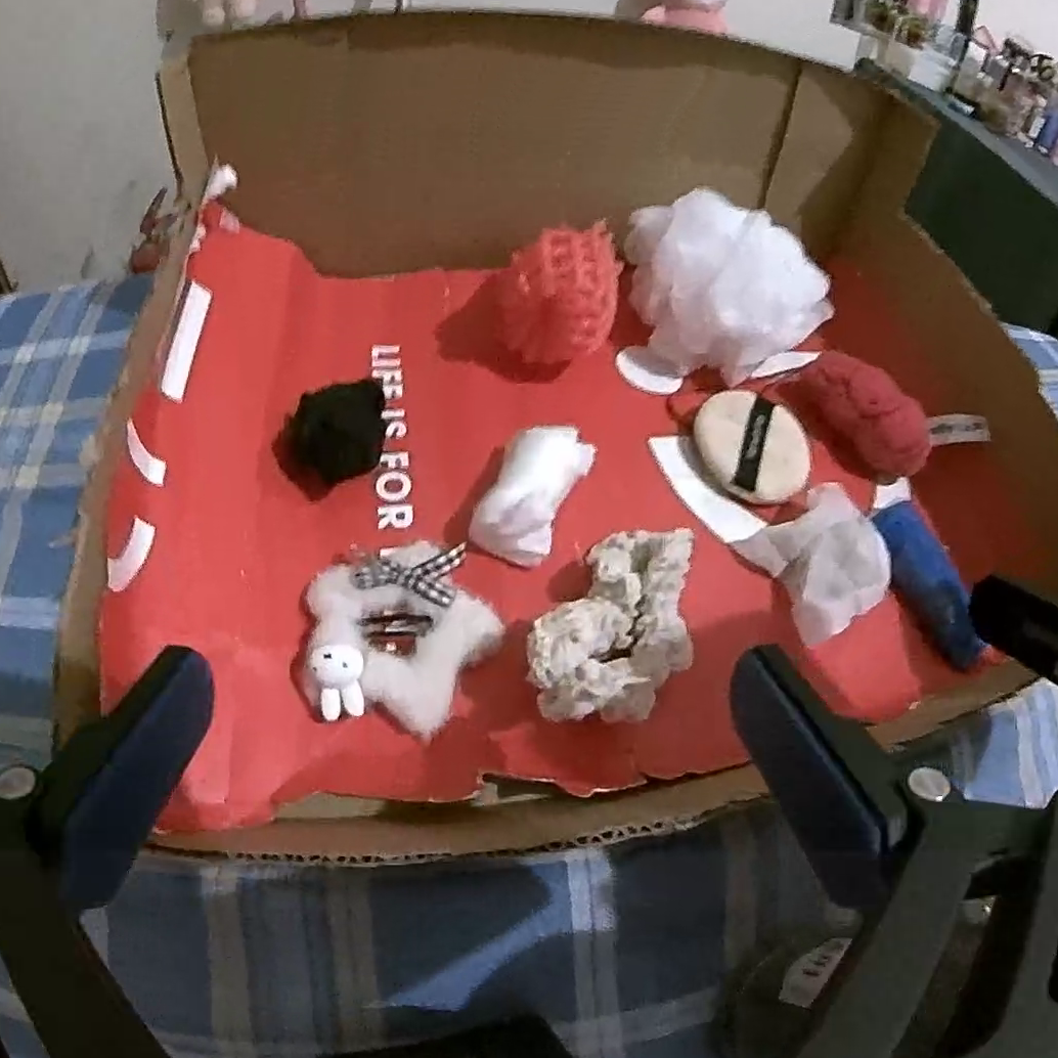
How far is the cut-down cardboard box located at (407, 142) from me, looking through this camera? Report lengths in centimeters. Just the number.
25.4
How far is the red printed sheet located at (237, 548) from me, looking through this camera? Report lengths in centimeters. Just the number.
19.5
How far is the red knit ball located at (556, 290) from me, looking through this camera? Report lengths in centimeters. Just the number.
22.9
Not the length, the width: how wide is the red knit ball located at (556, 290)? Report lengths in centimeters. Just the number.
4.8
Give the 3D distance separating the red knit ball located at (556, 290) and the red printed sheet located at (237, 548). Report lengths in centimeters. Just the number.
14.7
